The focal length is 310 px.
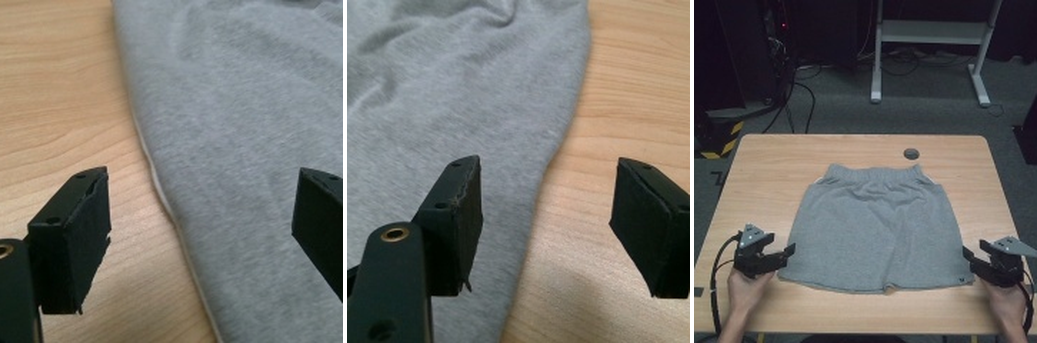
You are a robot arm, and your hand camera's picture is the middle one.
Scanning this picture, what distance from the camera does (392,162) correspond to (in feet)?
0.54

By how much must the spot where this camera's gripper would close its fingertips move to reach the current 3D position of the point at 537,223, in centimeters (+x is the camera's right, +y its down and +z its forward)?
(-0.1, 1.7, 3.0)

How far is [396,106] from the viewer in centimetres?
18.2

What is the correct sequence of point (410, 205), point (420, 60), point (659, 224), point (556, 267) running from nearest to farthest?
1. point (659, 224)
2. point (556, 267)
3. point (410, 205)
4. point (420, 60)

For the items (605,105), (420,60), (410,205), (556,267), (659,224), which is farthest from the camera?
(420,60)

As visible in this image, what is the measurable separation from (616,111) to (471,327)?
0.14 metres

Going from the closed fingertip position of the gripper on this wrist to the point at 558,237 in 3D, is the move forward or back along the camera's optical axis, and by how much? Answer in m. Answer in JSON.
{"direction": "forward", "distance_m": 0.025}

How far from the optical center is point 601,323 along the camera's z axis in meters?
0.12

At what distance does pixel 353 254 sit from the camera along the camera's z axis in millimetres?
136

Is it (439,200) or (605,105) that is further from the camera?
(605,105)

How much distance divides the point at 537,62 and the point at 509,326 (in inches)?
6.37

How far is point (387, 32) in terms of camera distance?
8.97 inches

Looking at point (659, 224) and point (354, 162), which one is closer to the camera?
point (659, 224)

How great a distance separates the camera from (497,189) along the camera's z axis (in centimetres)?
14.8

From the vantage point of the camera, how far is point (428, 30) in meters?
0.23

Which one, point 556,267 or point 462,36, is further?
point 462,36

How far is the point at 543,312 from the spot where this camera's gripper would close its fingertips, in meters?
0.05

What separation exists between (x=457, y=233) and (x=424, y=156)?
0.334ft

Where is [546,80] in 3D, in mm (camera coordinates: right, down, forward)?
(18, -57, 195)

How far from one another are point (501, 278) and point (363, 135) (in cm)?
11.1

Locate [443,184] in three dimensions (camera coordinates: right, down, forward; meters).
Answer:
(-0.020, 0.004, 0.085)

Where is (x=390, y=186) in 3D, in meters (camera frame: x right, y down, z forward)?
(-0.064, 0.008, 0.157)

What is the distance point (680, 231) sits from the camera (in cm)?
7.1

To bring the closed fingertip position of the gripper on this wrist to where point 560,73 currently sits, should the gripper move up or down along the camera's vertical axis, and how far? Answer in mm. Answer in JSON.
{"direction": "up", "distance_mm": 68}

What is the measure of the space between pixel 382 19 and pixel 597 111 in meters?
0.19

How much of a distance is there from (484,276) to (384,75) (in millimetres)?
146

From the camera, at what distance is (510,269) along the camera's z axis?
4.95 inches
